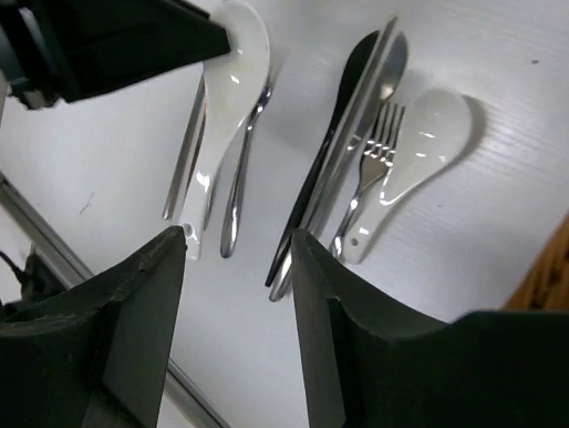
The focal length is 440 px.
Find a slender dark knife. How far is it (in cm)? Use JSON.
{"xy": [358, 60], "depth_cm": 30.9}
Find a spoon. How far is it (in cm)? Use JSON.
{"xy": [235, 77], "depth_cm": 24.1}
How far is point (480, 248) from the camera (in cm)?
26.5
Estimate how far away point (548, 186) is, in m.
0.24
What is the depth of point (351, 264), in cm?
31.8
